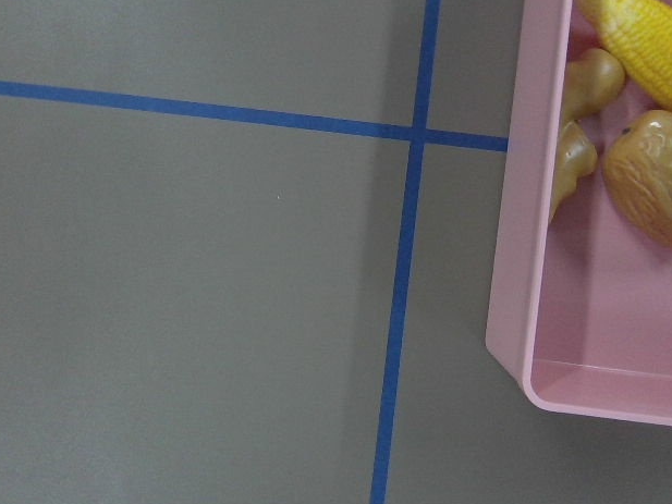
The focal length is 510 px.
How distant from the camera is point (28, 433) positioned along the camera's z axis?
0.350 metres

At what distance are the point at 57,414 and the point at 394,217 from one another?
0.890 ft

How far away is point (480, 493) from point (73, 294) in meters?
0.314

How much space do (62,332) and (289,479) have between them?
0.187 m

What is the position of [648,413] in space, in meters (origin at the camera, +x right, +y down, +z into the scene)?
(0.157, 0.081, 0.252)

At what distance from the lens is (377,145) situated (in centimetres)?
35.6

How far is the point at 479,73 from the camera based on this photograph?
0.358 meters

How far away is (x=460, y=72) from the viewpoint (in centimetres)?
35.7

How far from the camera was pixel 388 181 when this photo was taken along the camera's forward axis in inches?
13.99

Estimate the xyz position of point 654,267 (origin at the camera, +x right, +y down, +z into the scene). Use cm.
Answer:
(22.1, 1.1, 35.0)

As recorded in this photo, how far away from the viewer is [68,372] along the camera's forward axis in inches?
13.84

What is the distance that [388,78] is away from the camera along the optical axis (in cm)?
35.8

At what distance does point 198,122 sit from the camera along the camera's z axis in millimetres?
358

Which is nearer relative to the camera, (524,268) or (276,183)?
(524,268)

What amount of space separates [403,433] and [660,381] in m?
0.177

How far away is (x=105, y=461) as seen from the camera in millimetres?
349

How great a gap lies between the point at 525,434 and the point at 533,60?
249mm

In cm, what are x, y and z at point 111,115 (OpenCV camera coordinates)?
(-15.8, -9.6, 35.8)

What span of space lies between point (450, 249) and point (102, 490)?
29.2 centimetres

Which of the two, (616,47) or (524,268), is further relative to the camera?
(616,47)
